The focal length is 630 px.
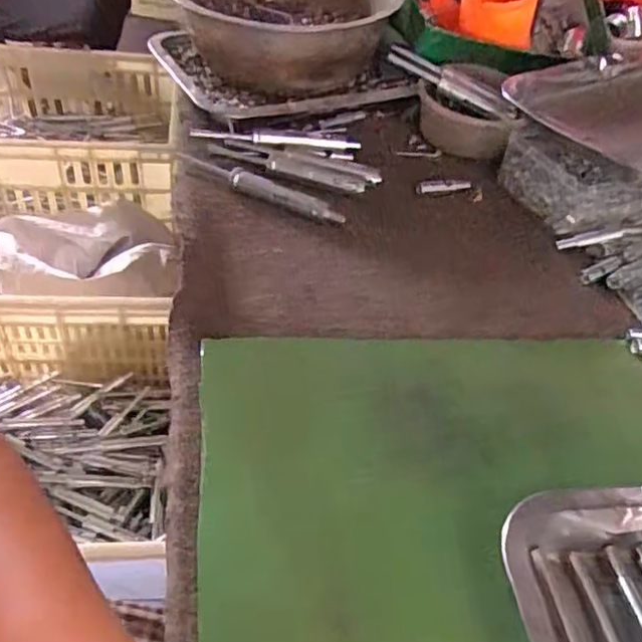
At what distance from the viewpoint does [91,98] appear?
4.368 feet

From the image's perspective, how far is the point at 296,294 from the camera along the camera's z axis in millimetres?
470

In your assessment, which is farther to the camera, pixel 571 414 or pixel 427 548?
pixel 571 414

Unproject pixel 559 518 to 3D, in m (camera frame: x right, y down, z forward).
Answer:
(0.122, 0.102, 0.325)

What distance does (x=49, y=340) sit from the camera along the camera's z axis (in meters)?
0.87

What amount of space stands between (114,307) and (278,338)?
470 mm

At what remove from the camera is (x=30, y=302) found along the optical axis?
807mm

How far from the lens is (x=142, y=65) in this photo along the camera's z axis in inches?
49.42

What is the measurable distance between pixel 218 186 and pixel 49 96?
0.98 metres

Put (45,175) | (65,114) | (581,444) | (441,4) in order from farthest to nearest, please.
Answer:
(65,114), (45,175), (441,4), (581,444)

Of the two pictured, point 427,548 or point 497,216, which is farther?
point 497,216

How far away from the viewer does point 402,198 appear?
571 mm

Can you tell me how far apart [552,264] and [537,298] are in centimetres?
4.8

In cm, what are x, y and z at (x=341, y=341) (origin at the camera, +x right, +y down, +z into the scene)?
(1.4, 1.4, 43.5)

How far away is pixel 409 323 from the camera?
0.46 meters

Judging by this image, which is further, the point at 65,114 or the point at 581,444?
the point at 65,114

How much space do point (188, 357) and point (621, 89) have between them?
0.49 m

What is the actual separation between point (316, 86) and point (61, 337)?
0.49 metres

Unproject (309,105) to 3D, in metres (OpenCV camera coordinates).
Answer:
(-0.011, -0.205, 0.615)

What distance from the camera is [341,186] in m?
0.56

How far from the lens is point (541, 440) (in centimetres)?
40.1

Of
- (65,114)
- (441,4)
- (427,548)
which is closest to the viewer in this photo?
(427,548)

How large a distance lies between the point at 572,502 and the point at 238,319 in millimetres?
239
